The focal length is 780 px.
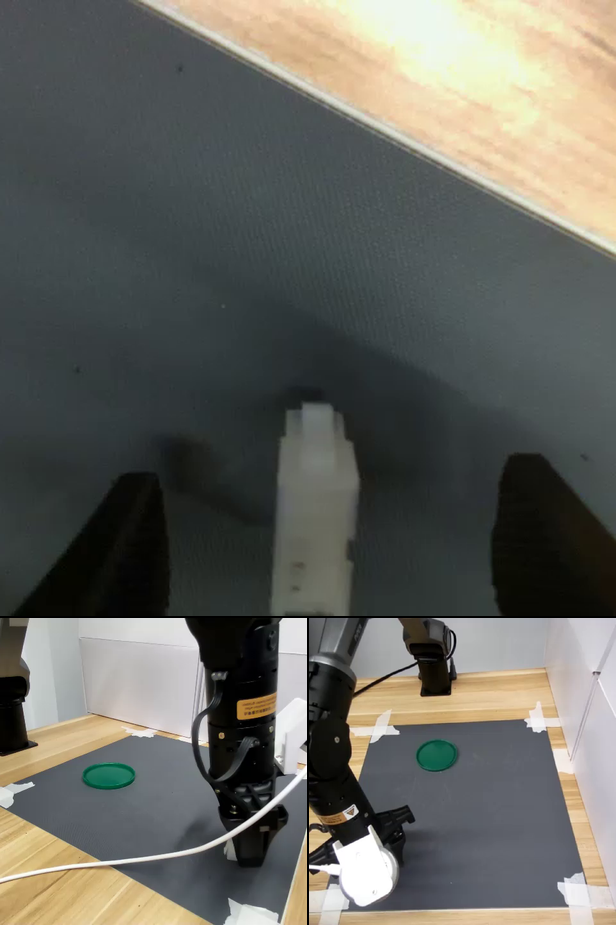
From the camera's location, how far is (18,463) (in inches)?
5.24

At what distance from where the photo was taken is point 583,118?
0.395 feet

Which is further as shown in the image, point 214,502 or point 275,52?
point 214,502

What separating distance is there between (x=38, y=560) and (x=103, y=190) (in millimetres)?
68

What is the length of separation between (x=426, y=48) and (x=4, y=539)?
0.108 m

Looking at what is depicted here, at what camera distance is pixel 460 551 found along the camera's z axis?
0.141 meters

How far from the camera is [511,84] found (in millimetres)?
118

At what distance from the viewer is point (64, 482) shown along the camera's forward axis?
135 mm

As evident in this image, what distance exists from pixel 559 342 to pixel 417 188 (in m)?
0.035

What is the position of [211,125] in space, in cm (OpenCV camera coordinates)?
(-1.4, -2.7, 11.6)

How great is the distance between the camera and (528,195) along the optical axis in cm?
12.2

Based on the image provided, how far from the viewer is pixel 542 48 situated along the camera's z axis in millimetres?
117

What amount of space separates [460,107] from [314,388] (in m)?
0.051

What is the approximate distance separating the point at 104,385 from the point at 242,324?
26 mm

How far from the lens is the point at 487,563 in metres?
0.142

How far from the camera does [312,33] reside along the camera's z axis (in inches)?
4.48

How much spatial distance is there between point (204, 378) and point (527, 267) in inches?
2.17

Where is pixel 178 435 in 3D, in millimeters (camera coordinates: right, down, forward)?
(-22, 22, 133)

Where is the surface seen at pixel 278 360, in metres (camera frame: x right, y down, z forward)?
(-0.005, 0.009, 0.129)

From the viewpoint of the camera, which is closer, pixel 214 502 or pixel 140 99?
pixel 140 99
